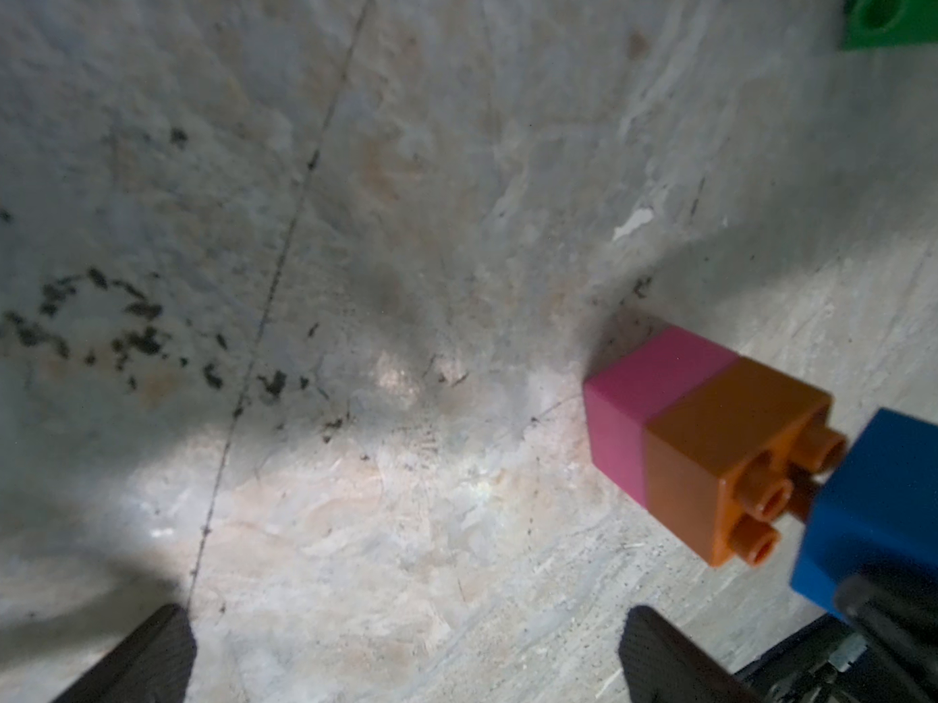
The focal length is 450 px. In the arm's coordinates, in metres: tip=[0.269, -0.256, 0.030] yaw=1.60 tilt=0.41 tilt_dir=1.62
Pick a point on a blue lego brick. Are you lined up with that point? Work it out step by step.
Blue lego brick: at (920, 486)
Spot straight below the gripper: (371, 539)
Error right in the picture ~ 0.098 m
Error up in the picture ~ 0.025 m
Picture right, in the arm's axes = (cos(yaw), sin(yaw)) = (cos(1.60), sin(1.60)) = (-0.029, 1.000)
Picture up, in the arm's axes = (-sin(yaw), cos(yaw)) = (-1.000, -0.029)
Move = error right * picture right + error up * picture up = 0.098 * (-0.029, 1.000) + 0.025 * (-1.000, -0.029) = (-0.028, 0.097) m
New position = tip + move = (0.269, -0.256) + (-0.028, 0.097) = (0.241, -0.159) m
Distance to move = sqrt((-0.028)**2 + 0.097**2) = 0.101 m
Lined up (within 0.02 m)? 0.101 >= 0.02, so no
